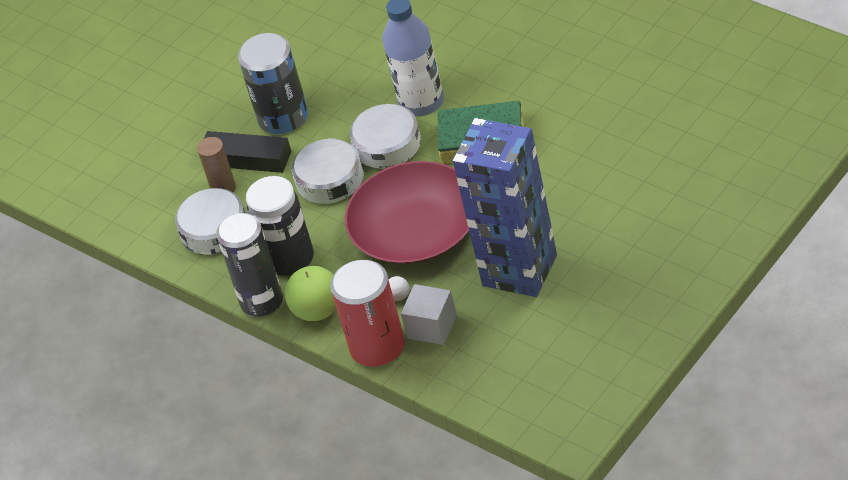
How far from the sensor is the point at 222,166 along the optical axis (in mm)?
3399

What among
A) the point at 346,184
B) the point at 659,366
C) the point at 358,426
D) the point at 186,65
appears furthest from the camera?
the point at 358,426

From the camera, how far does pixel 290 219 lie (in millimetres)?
3262

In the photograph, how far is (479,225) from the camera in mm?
3179

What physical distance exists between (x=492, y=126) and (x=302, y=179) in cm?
34.4

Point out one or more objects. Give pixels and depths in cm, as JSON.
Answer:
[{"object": "bottle", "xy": [411, 60], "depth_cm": 339.9}, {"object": "jar", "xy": [281, 223], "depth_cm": 325.7}]

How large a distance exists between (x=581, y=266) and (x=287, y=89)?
0.452 meters

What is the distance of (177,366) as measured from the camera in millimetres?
4270

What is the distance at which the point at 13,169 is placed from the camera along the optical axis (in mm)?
3532

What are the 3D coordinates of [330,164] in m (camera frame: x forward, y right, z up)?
(3.393, -0.115, 0.092)

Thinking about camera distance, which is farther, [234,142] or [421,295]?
[234,142]

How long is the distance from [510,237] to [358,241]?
0.228 m

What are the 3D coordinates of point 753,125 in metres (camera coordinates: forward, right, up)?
(3.365, 0.400, 0.139)

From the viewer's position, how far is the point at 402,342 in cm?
321.3

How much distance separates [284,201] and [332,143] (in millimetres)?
192

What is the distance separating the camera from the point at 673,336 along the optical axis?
316.9 centimetres

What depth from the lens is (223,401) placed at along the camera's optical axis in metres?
4.208
